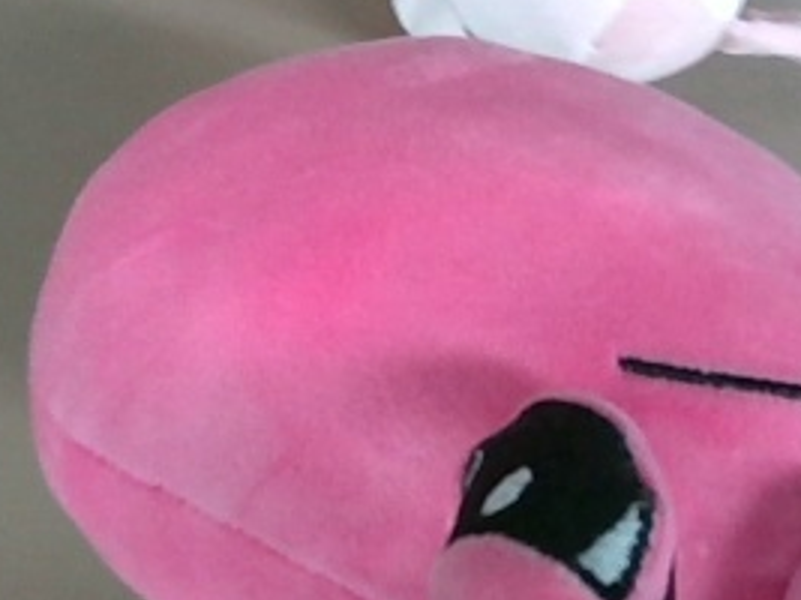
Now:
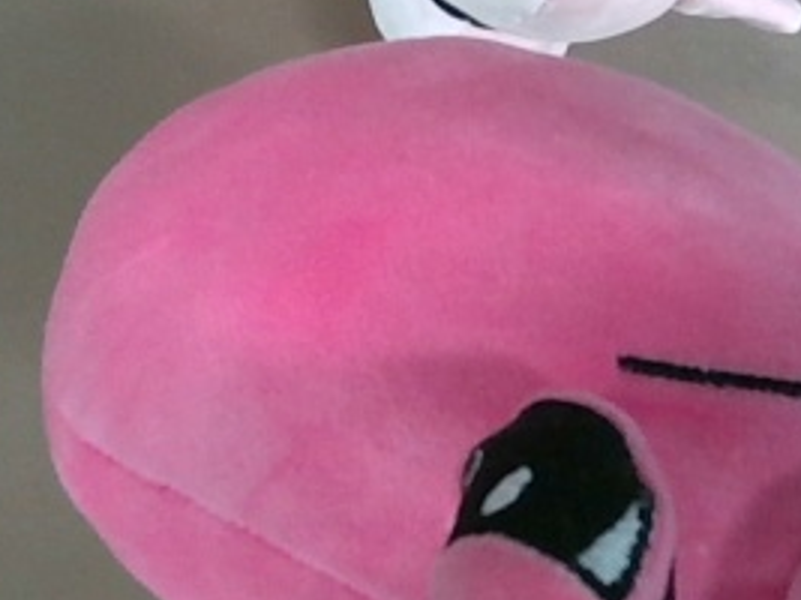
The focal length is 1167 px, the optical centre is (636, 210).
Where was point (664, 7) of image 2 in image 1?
[707, 49]
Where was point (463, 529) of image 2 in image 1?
on the gripper
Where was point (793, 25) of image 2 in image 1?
out of view
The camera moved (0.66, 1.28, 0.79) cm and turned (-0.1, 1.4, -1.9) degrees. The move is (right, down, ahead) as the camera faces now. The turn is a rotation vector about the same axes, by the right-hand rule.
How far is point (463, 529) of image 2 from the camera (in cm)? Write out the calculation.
Match in image 1: it moves with the camera, so can't triangulate
Estimated depth ≈ 13.0 cm
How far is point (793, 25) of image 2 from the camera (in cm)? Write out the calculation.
Match in image 1: out of view, so can't triangulate
Estimated depth ≈ 38.4 cm
